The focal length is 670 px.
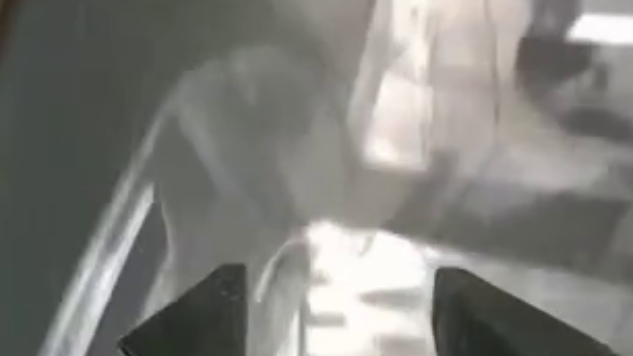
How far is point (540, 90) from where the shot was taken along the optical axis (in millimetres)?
334

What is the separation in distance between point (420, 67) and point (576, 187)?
100 millimetres

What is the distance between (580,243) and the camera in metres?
0.292

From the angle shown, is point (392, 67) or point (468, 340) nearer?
point (468, 340)

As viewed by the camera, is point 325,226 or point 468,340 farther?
point 325,226

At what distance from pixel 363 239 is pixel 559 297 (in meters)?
0.087

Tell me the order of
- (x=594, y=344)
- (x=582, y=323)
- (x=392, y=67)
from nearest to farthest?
(x=594, y=344)
(x=582, y=323)
(x=392, y=67)

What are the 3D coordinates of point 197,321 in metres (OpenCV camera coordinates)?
(-0.015, 0.018, 0.081)

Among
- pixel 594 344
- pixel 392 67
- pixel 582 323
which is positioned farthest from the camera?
pixel 392 67

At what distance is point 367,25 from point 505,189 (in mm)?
124

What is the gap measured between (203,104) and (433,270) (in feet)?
0.510

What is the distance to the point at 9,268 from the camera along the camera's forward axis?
1.129ft

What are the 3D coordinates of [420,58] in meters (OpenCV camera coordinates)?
(0.055, -0.063, 0.356)

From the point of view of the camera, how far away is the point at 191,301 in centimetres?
8.7

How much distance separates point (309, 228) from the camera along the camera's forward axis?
31.6cm

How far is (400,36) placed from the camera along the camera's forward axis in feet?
1.204

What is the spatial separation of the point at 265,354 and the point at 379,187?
0.310 feet

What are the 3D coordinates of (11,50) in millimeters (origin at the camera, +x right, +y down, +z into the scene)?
(-198, -83, 426)

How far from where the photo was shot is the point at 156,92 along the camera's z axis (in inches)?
14.94

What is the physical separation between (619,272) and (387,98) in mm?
136

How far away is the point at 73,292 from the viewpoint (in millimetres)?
323

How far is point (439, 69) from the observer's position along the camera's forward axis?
35.1 cm

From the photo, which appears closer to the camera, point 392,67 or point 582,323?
point 582,323
